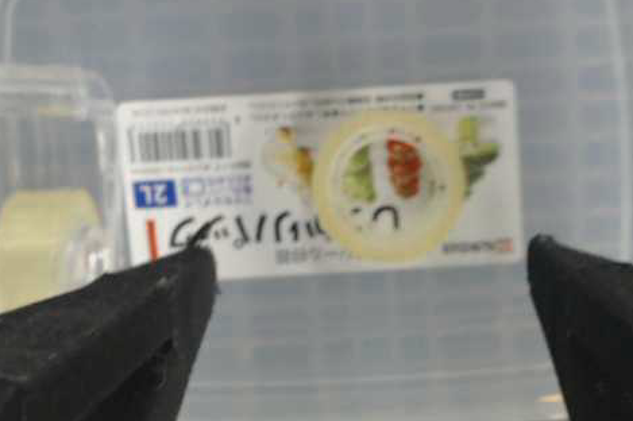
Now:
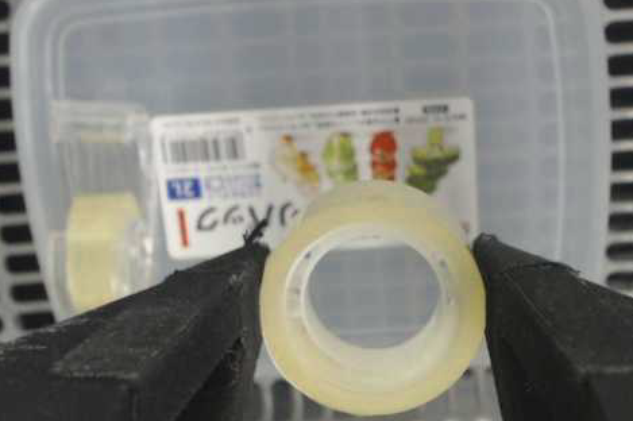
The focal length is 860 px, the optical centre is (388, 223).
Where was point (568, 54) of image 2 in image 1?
[627, 26]
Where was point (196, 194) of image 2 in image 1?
[170, 201]
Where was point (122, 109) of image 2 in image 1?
[74, 76]
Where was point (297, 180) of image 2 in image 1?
[296, 183]
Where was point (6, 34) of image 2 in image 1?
out of view
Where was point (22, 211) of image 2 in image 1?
out of view
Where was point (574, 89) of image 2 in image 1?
out of view
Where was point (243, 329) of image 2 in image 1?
on the gripper
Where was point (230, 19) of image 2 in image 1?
out of view
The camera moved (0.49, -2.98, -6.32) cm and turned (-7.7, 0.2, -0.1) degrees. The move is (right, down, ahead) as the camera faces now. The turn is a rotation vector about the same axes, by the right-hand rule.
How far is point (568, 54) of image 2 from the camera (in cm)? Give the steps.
Same point in image 1: (627, 26)
Lens distortion: small
With the camera's turn undone = (627, 26) rotated by (7.7, -0.2, 0.1) degrees = (634, -100)
Parallax in y = -100 - 54 = -154 px
Pixels from centre = -100 - 223 = -323 px
Depth = (focal length * move down - pixels from centre * move ahead) / parallax = (860 * (-2.98) - (-323) * (-6.32)) / (-154) = (-2562.8 - 2041.36) / (-154) = -4604.16 / (-154) = 29.9 cm
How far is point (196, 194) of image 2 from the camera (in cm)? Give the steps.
Same point in image 1: (170, 201)
Lens distortion: small
With the camera's turn undone = (170, 201) rotated by (7.7, -0.2, 0.1) degrees = (164, 84)
Parallax in y = 84 - 194 = -110 px
Pixels from centre = 84 - 223 = -139 px
Depth = (focal length * move down - pixels from centre * move ahead) / parallax = (860 * (-2.98) - (-139) * (-6.32)) / (-110) = (-2562.8 - 878.48) / (-110) = -3441.28 / (-110) = 31.3 cm
